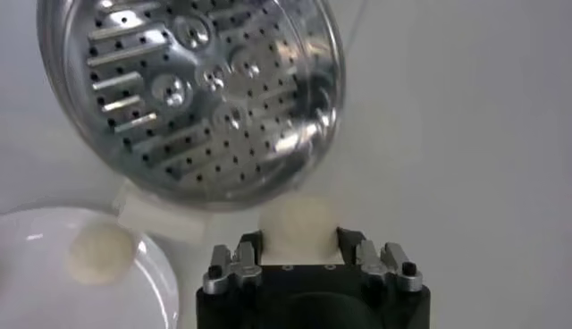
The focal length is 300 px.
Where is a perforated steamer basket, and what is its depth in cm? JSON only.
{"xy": [193, 90], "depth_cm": 33.9}
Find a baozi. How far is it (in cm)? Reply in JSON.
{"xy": [300, 230], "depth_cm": 23.4}
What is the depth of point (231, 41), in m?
0.361
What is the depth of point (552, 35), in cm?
68.2
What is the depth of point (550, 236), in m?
0.711
